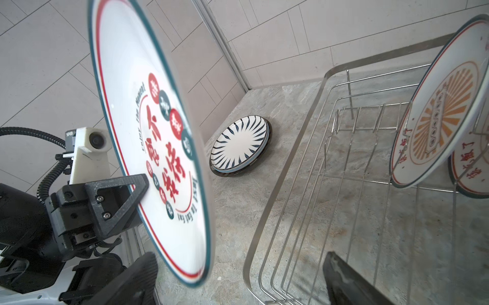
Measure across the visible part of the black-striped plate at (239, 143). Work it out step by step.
Real size ≈ 21.3 cm
Opposite edges: (213, 172), (266, 119)
Size in pixels = √((266 − 213)² + (172 − 119)²) = 75 px
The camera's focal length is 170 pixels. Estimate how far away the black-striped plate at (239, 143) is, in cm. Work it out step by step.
Depth = focal length × real size ÷ size in pixels = 170 × 21.3 ÷ 75 = 48.3 cm
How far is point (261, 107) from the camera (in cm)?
63.8
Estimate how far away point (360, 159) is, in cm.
32.3
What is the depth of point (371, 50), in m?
0.436
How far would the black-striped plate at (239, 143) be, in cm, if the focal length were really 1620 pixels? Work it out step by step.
Depth = focal length × real size ÷ size in pixels = 1620 × 21.3 ÷ 75 = 460.1 cm
